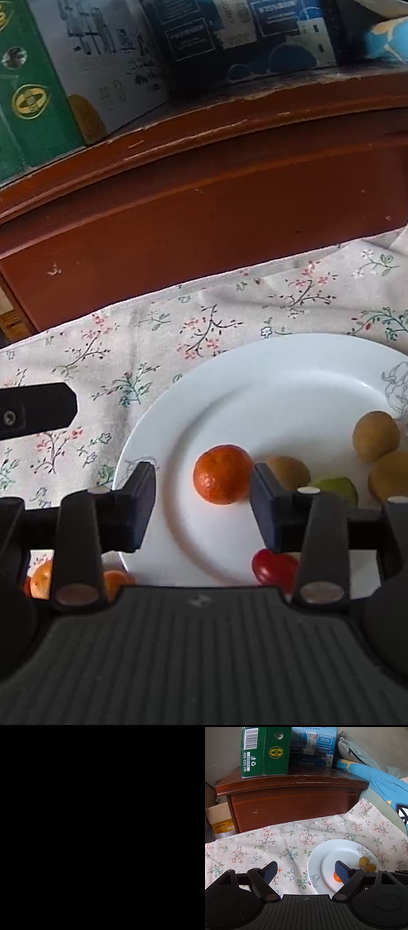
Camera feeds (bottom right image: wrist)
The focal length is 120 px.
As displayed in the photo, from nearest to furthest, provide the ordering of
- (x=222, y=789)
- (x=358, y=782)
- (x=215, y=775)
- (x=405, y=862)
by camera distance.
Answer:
(x=222, y=789), (x=405, y=862), (x=358, y=782), (x=215, y=775)

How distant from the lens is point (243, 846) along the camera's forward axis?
28.8cm

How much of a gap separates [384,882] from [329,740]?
557 millimetres

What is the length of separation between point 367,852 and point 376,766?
40.6 cm

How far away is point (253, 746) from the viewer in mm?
191

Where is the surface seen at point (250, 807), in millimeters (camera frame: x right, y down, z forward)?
(-152, -59, 287)

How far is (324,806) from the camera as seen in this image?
388 mm

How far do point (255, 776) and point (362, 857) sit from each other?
0.336 meters

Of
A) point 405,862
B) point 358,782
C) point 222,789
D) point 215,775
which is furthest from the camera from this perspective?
point 215,775

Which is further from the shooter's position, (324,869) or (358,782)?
(358,782)

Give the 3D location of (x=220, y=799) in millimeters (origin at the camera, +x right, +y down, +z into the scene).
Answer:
(-439, -157, 467)

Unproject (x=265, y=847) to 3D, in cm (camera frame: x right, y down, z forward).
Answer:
(-10.8, 5.1, 29.6)

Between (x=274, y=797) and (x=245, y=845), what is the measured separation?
15.5cm

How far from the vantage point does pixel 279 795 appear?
11.85 inches

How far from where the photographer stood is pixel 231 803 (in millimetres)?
265

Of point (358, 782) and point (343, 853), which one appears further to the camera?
point (358, 782)

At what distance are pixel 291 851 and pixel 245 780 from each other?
8.33 inches

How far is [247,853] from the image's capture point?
0.275 metres

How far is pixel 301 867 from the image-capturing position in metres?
0.266

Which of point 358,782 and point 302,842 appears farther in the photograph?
point 358,782

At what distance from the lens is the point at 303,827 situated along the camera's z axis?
364 mm

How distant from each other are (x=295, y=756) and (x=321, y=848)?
43.4cm

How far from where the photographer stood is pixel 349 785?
1.141ft
